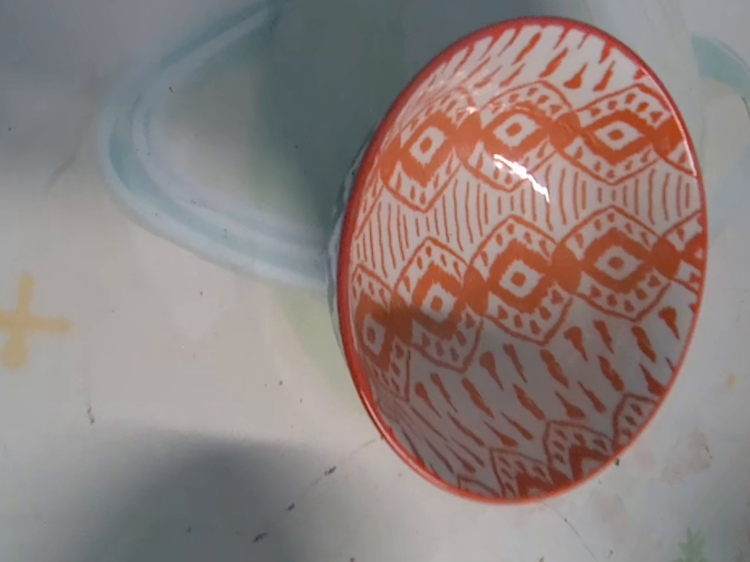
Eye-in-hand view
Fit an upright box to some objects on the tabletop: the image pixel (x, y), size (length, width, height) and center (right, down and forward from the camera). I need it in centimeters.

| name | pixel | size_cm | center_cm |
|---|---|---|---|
| orange patterned bowl | [519, 249] | [11.5, 9.5, 5.5] | [3.9, -0.7, 19.0] |

